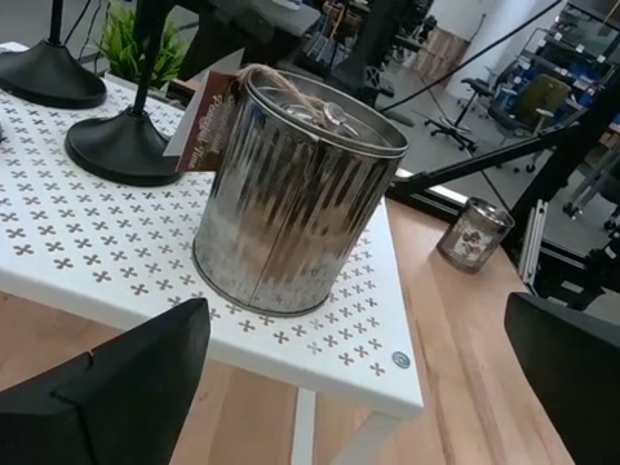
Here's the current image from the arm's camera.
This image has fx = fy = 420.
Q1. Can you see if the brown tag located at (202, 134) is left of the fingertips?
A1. yes

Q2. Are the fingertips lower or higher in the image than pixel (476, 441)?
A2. In the image, the fingertips appear higher than pixel (476, 441).

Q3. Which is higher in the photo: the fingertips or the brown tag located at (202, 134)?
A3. In the photo, the brown tag located at (202, 134) appears higher than the fingertips.

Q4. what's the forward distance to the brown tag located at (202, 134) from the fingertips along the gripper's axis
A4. Ignoring sideways offset, the brown tag located at (202, 134) is ahead of the fingertips along the gripper's axis by 9.8 centimeters.

